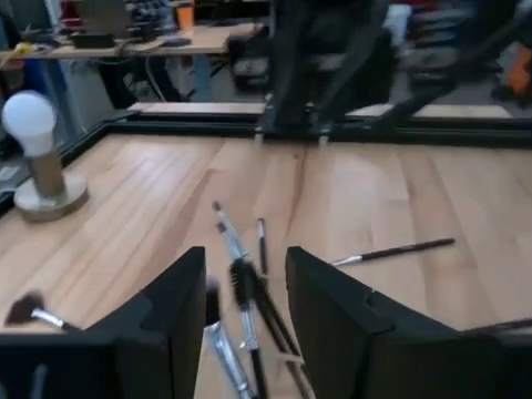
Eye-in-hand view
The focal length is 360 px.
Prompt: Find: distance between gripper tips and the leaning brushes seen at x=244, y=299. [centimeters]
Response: 10.8 cm

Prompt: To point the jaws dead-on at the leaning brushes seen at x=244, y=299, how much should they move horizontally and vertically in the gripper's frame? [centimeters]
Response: 0.7 cm right; 7.0 cm down

